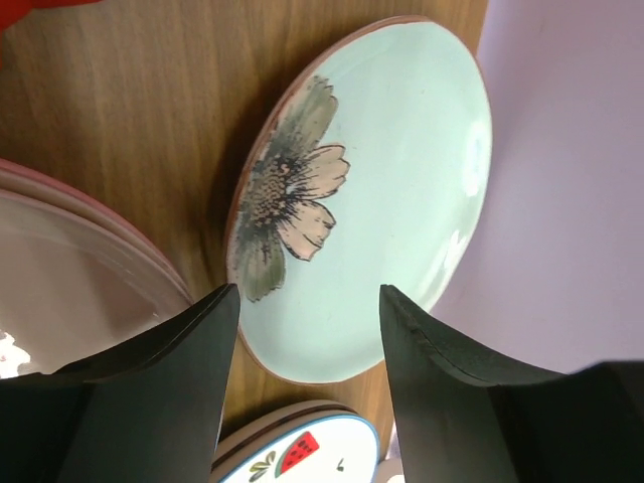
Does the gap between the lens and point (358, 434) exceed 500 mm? no
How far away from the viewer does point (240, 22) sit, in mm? roughly 143 mm
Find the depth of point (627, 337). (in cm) roughly 23.2 cm
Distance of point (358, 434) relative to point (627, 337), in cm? roughly 18.5 cm
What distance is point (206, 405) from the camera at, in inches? roughly 4.3 in
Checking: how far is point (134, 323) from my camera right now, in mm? roughly 129 mm
